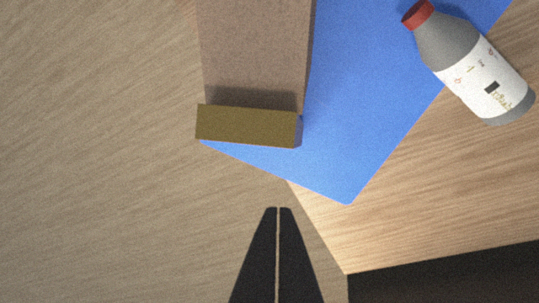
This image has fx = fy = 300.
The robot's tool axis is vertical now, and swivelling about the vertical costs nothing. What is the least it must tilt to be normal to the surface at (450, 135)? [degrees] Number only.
0
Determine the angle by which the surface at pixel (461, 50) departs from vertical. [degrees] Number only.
81
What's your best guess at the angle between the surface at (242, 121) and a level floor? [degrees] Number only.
30
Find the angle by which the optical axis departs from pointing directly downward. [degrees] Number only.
34
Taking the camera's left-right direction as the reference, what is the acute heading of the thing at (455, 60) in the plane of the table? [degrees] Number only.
38
